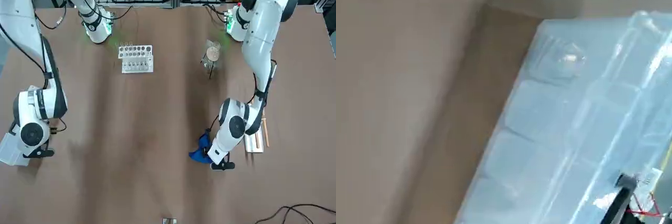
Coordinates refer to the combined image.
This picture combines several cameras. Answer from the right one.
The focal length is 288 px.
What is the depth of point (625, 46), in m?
0.208
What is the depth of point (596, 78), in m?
0.219
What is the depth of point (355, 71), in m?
0.213
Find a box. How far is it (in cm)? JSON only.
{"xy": [585, 168], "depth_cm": 22.4}
